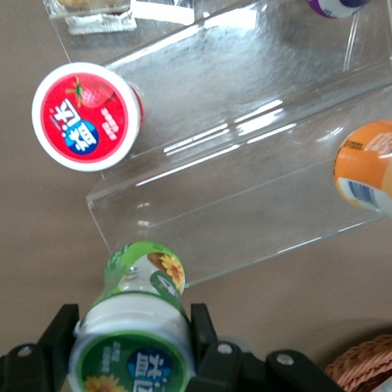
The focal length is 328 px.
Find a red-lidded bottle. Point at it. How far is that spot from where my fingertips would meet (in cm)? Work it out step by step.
Where the fingertips would meet: at (136, 316), depth: about 15.5 cm
Red-lidded bottle: at (86, 115), depth: about 16.7 cm
Ahead = object depth - fingertip depth = 16.7 - 15.5 = 1.2 cm
Right of the fingertips: about -2.6 cm
Down from the fingertips: about -9.8 cm
Total distance = sqrt(ahead^2 + right^2 + down^2) = sqrt(1.2^2 + (-2.6)^2 + (-9.8)^2) = 10.2 cm
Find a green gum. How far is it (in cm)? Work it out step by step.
Location: (132, 344)
Edge pixels: (77, 324), (188, 324)
Span in pixels = 188 - 77 = 111 px
Actual span: about 4.6 cm
Depth = focal length * actual span / span in pixels = 328 * 4.6 / 111 = 13.6 cm
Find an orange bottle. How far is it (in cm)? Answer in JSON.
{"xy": [382, 174], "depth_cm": 14.6}
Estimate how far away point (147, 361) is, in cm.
12.8
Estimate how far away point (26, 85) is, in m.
0.325
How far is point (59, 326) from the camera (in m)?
0.127
